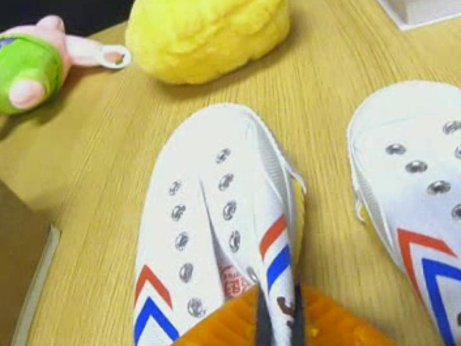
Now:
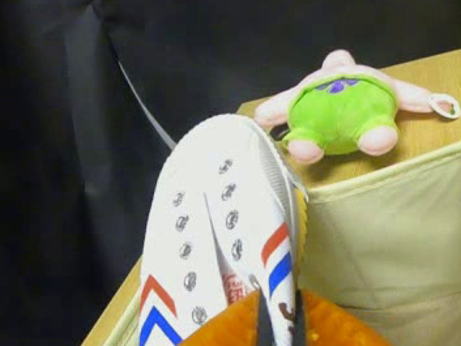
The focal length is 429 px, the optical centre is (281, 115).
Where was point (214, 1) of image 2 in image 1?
out of view
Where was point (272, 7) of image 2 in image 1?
out of view
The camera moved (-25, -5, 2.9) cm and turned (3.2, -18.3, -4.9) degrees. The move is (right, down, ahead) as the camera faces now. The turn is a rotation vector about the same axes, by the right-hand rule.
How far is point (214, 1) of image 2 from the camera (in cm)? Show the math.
Match in image 1: out of view, so can't triangulate
Estimated depth ≈ 86.4 cm
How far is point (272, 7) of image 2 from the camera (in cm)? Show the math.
Match in image 1: out of view, so can't triangulate
Estimated depth ≈ 83.4 cm
